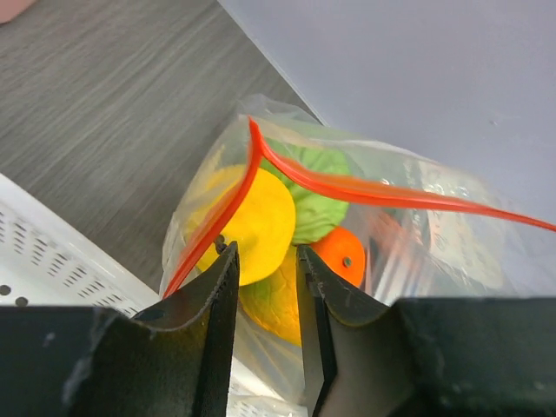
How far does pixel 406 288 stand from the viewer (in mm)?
440

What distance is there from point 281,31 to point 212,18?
7.9 cm

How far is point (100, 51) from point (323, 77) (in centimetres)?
23.5

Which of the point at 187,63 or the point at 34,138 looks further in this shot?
the point at 187,63

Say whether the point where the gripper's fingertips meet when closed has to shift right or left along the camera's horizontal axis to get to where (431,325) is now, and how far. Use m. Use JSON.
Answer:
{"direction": "right", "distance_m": 0.018}

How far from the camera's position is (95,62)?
259 millimetres

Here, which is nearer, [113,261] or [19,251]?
[113,261]

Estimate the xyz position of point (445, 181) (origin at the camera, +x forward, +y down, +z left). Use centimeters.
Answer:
(42.9, -3.7, -21.1)

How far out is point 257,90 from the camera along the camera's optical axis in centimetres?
34.7

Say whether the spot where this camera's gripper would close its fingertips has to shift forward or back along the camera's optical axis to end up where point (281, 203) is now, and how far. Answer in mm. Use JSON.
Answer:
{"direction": "forward", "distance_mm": 74}

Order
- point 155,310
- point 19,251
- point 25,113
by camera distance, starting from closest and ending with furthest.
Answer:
point 155,310 < point 19,251 < point 25,113

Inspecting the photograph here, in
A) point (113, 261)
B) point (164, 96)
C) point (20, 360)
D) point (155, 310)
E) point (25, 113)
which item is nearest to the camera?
point (20, 360)

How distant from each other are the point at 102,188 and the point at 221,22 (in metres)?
0.203

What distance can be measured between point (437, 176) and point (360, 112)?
12.8 centimetres

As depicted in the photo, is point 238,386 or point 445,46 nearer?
point 238,386

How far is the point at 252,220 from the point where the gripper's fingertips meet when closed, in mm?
63

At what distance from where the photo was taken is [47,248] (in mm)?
169

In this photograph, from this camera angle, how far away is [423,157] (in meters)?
0.434

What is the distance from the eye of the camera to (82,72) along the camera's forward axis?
9.94 inches

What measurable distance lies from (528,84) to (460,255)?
0.260 metres

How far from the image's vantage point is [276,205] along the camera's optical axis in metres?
0.221

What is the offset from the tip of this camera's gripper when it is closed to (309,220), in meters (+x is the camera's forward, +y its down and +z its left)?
(0.109, -0.011, -0.027)

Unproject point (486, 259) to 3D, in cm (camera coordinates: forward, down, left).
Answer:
(50.6, 7.3, -31.0)

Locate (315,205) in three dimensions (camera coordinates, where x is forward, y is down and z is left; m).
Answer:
(0.259, -0.004, -0.028)

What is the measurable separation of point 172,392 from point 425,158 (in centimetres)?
43.6

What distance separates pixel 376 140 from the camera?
0.441 metres

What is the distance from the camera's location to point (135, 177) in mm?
263
